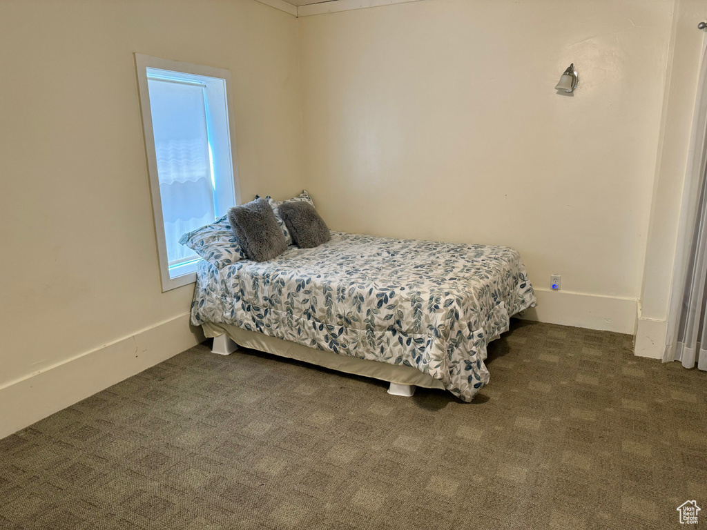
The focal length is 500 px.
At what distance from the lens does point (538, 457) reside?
2084 mm

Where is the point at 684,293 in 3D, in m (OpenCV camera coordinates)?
(1.88, 0.16, 2.83)

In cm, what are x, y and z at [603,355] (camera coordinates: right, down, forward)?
(153, 55, 304)

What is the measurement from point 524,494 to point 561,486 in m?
0.16

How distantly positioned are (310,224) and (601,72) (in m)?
2.16

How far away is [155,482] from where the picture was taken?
2.00 metres

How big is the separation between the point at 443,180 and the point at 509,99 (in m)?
0.72

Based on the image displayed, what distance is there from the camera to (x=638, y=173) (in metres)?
3.19

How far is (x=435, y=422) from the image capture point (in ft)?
7.78

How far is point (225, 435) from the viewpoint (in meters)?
2.31

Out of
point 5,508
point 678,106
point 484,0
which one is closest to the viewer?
point 5,508

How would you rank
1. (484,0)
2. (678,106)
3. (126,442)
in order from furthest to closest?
(484,0) > (678,106) > (126,442)

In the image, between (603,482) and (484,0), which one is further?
(484,0)

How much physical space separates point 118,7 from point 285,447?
7.95ft

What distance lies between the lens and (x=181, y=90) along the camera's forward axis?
324 cm

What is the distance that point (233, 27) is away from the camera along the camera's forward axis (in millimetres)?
3461

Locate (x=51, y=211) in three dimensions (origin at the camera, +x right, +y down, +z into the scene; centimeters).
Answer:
(-148, -26, 245)

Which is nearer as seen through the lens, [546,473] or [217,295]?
[546,473]

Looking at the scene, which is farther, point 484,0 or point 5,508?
point 484,0

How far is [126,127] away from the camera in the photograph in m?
2.78

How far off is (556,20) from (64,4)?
2.84m

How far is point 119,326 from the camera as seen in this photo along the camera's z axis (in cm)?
285

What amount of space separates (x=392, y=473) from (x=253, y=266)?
1.56 metres
